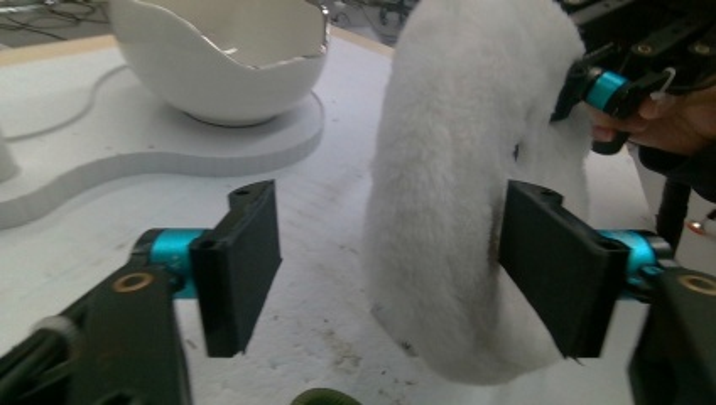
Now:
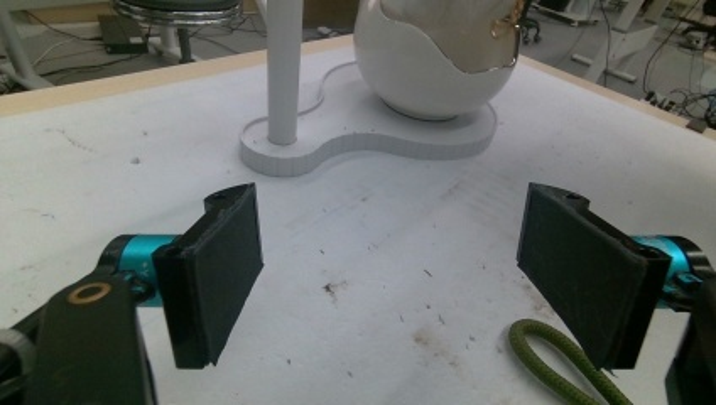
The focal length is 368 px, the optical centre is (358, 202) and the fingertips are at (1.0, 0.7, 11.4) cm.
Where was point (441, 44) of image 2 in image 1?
[218, 32]
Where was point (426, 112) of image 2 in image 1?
[228, 117]
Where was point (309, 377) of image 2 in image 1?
out of view
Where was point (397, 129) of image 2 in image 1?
[189, 142]
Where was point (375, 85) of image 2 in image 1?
[158, 89]
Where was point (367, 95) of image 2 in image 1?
[152, 102]
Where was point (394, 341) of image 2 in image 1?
out of view
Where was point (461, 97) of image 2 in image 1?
[265, 95]
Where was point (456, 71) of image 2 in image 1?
[243, 67]
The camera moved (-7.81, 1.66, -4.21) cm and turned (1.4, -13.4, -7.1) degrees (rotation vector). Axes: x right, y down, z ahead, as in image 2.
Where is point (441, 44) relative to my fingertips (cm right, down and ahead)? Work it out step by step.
In image 1: (218, 32)
Lens distortion: small
Without the rotation = (218, 32) rotated by (-1.4, 13.4, 7.1) degrees = (330, 41)
Shift in x = 330 - 441 = -111 px
Pixels from centre = 330 - 358 = -28 px
Depth = (focal length * move right - pixels from centre * move ahead) / shift = (368 * (-7.81) - (-28) * (-4.21)) / (-111) = (-2874.08 - 117.88) / (-111) = -2991.96 / (-111) = 27.0 cm
Right of the camera = (x - centre x) * depth / focal length = (441 - 358) * 27.0 / 368 = 6.1 cm
Down from the camera = (y - centre y) * depth / focal length = (44 - 202) * 27.0 / 368 = -11.6 cm
Offset = (right, down, depth) - fingertips = (6.1, -11.6, 27.0) - (1.0, 0.7, 11.4) = (5.1, -12.3, 15.6) cm
Between the fingers? no
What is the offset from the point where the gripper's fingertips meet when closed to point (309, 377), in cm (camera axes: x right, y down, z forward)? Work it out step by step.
In image 1: out of view, so can't triangulate
Depth ≈ 15.2 cm
Right of the camera = (x - centre x) * depth / focal length = (309 - 358) * 15.2 / 368 = -2.0 cm
Down from the camera = (y - centre y) * depth / focal length = (377 - 202) * 15.2 / 368 = 7.2 cm
Offset = (right, down, depth) - fingertips = (-2.0, 7.2, 15.2) - (1.0, 0.7, 11.4) = (-3.0, 6.5, 3.8) cm
Between the fingers? no
